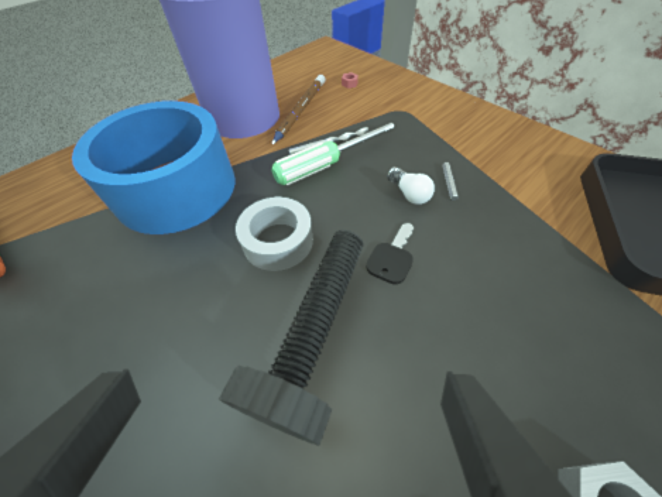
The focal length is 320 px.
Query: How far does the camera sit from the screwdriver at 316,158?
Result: 255mm
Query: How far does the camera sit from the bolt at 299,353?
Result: 148mm
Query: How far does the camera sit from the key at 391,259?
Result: 210mm
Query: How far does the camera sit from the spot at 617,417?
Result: 154mm
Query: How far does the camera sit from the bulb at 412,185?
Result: 228mm
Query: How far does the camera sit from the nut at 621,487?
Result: 129mm
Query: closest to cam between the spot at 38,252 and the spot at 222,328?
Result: The spot at 222,328
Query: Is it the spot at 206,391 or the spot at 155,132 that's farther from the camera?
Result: The spot at 155,132
